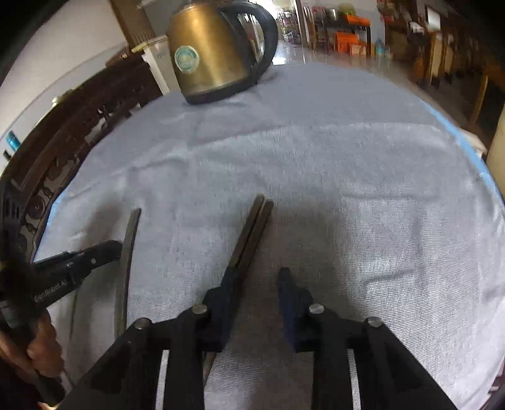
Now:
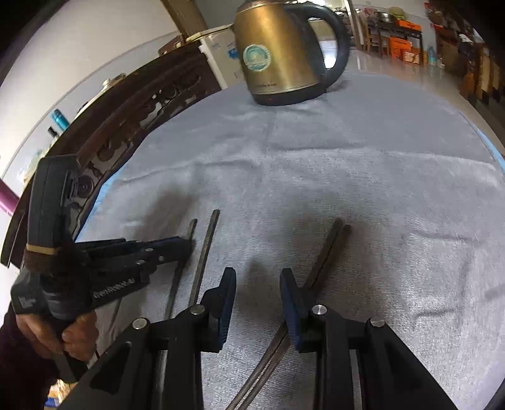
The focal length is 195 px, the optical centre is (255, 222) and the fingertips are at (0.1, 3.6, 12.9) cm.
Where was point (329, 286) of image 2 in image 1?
[256, 262]
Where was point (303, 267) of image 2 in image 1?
[228, 248]
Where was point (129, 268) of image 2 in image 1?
[61, 272]
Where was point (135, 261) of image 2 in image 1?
[66, 264]
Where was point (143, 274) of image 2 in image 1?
[74, 276]
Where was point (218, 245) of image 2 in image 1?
[147, 240]
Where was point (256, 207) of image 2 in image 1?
[182, 199]
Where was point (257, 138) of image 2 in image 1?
[186, 135]
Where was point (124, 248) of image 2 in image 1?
[63, 257]
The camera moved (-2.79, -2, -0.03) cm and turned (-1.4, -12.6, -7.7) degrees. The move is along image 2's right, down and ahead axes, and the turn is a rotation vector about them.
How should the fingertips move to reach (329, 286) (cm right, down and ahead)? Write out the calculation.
Match in image 1: (256, 262)
Lens distortion: too large to triangulate
Depth ≈ 13.2 cm
Right of the camera ≈ 5.5 cm
Down from the camera ≈ 4.8 cm
From the fingertips = (right, down, depth) − fingertips = (5.5, 4.8, 13.2) − (0.1, 3.6, 12.9) = (5.4, 1.2, 0.3) cm
Between the fingers? no
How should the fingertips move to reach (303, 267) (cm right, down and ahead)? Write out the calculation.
Match in image 1: (228, 248)
Lens distortion: small
Without the rotation = (228, 248) rotated by (1.4, 12.6, 7.7) degrees = (268, 242)
Parallax in x = 268 − 303 = -35 px
Pixels from centre = 268 − 255 = 13 px
Depth = (focal length × move right − pixels from centre × move ahead) / parallax = (195 × (-2.79) − 13 × (-0.03)) / (-35) = (-544.05 − (-0.39)) / (-35) = -543.66 / (-35) = 15.5 cm
Right of the camera = (x − centre x) × depth / focal length = (303 − 255) × 15.5 / 195 = 3.8 cm
Down from the camera = (y − centre y) × depth / focal length = (267 − 222) × 15.5 / 195 = 3.6 cm
From the fingertips = (right, down, depth) − fingertips = (3.8, 3.6, 15.5) − (0.1, 3.6, 12.9) = (3.7, 0.0, 2.6) cm
Between the fingers? no
